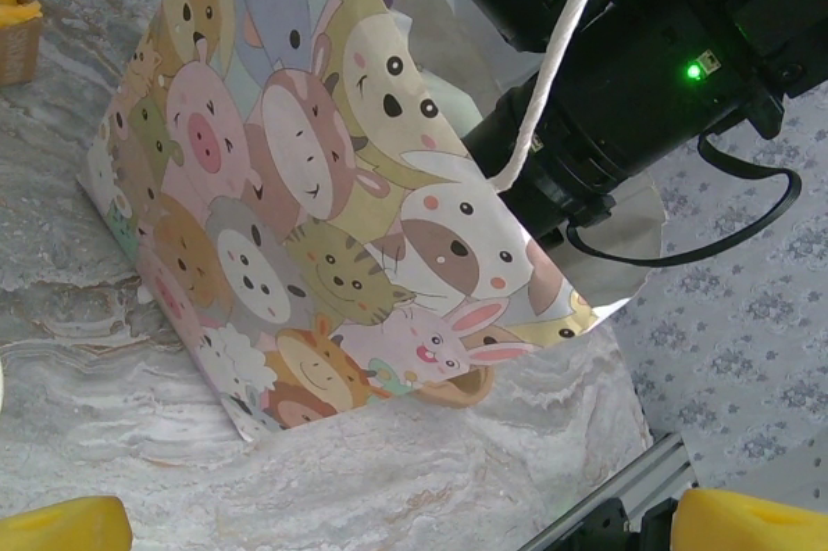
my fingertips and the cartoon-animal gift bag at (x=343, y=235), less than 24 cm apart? Yes
